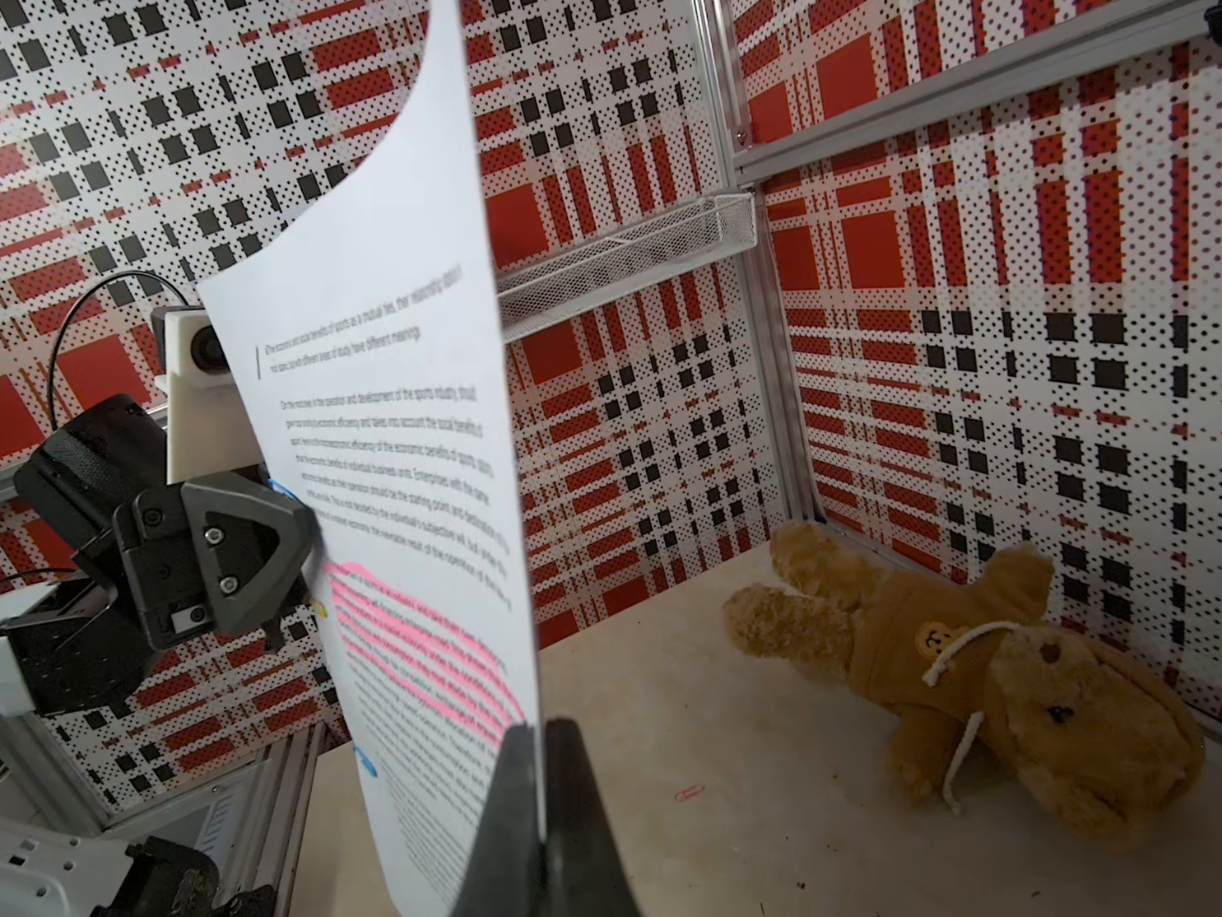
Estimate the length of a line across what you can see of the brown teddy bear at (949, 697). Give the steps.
Physical span: about 18.7 cm
Endpoints: (893, 764), (1051, 580)
Apparent span = sqrt((1051 - 893)^2 + (764 - 580)^2) = 243 px
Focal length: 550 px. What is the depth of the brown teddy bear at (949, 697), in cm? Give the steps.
Depth = focal length * physical span / apparent span = 550 * 18.7 / 243 = 42.3 cm
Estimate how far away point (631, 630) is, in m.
0.711
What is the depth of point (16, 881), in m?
0.362
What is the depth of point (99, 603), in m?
0.312
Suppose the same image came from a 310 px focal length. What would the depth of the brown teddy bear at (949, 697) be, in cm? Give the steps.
Depth = focal length * physical span / apparent span = 310 * 18.7 / 243 = 23.9 cm
